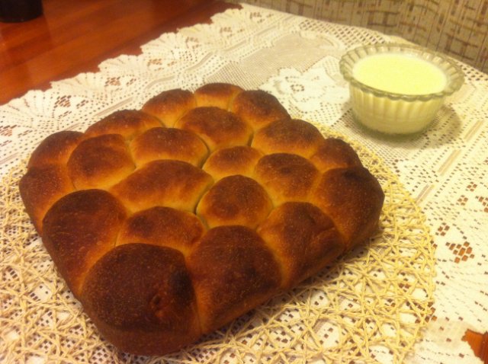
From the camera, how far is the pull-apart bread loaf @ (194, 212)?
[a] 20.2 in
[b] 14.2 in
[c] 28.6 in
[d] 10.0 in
a
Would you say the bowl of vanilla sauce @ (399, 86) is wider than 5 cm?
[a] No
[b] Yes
b
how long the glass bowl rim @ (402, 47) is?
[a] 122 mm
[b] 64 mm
a
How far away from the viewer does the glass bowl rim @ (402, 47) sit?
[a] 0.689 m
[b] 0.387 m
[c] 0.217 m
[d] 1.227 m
a
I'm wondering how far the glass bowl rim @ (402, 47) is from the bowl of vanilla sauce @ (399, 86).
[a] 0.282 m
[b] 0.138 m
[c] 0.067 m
c
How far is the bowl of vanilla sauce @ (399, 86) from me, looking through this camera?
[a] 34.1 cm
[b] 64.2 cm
b
